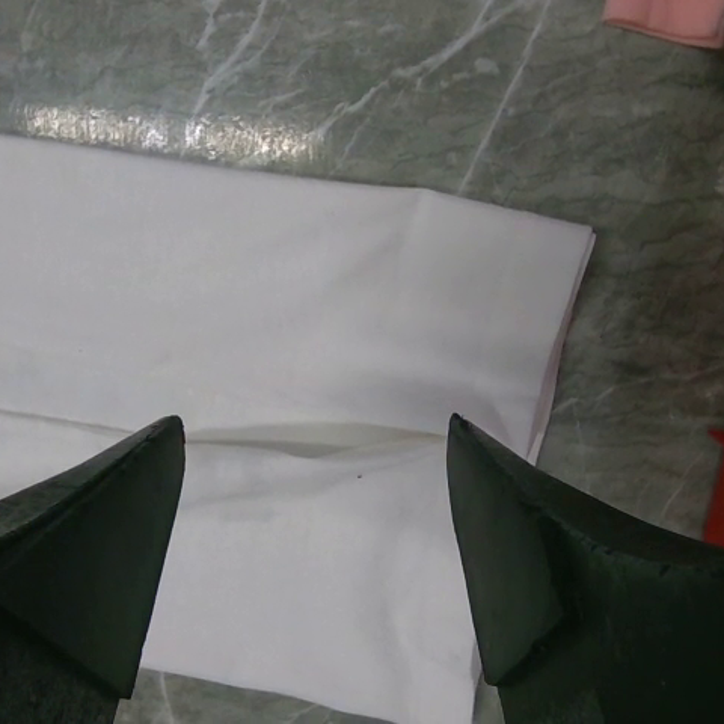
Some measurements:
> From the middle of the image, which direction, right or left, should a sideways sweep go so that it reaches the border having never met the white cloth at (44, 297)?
Right
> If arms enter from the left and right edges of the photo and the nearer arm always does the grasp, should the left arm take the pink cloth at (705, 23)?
No
